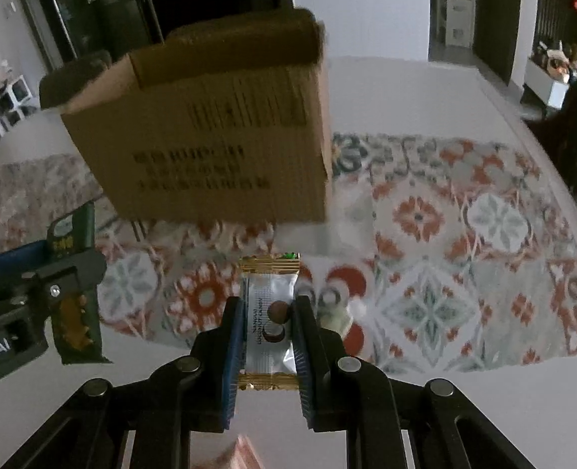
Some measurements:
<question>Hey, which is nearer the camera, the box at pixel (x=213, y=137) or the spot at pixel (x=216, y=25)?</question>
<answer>The box at pixel (x=213, y=137).</answer>
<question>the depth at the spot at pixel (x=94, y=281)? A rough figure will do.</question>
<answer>13 centimetres.</answer>
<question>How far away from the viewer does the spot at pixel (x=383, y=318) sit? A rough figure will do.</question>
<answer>22 centimetres.</answer>
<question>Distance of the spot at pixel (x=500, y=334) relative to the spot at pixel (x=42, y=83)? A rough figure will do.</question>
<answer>125 centimetres.</answer>
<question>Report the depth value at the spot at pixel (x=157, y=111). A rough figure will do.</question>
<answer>20 centimetres.</answer>
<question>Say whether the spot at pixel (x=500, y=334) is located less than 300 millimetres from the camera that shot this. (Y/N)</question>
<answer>Y.</answer>
